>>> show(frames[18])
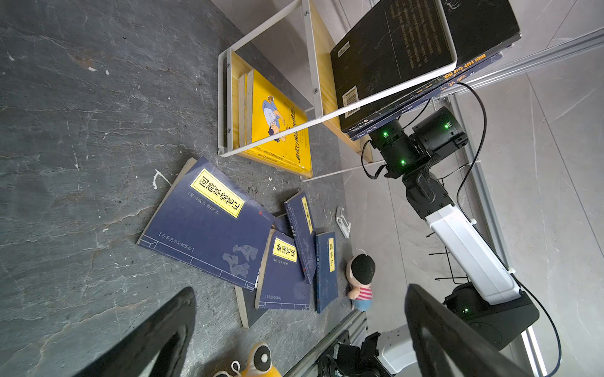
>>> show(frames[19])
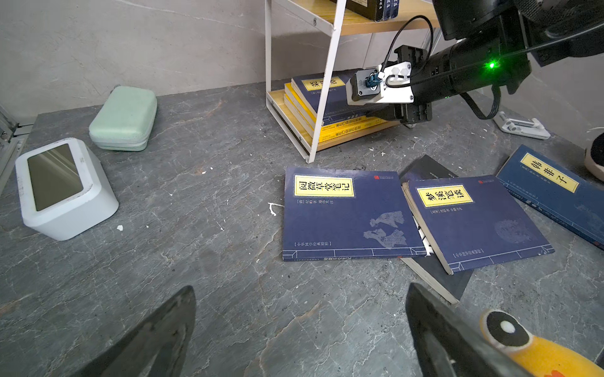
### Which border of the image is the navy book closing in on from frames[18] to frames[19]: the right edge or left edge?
right edge

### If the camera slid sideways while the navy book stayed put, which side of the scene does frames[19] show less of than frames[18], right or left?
right

